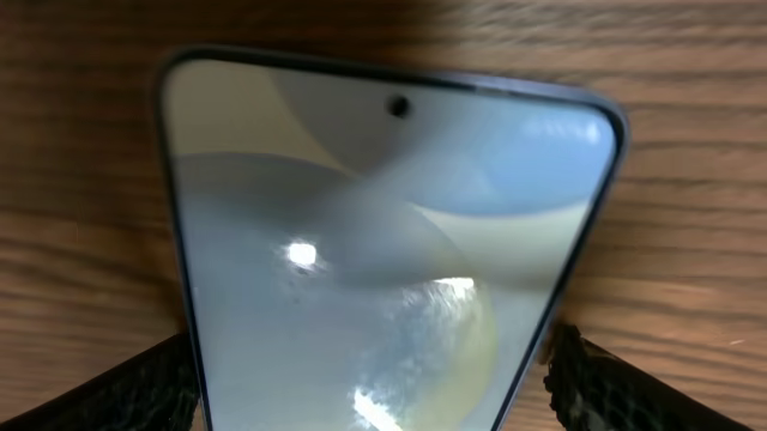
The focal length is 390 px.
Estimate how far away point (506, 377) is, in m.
0.098
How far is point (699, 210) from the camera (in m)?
0.080
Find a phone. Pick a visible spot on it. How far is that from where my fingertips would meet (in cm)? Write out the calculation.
Where the fingertips would meet: at (380, 353), depth ≈ 9.5 cm
Phone: at (387, 192), depth ≈ 7.4 cm
Forward = object depth − fingertip depth = 7.4 − 9.5 = -2.1 cm
Right of the fingertips ≈ 0.2 cm
Down from the fingertips ≈ -3.8 cm
Total distance = √(forward² + right² + down²) = √((-2.1)² + 0.2² + (-3.8)²) = 4.3 cm
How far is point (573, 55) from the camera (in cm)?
6.5
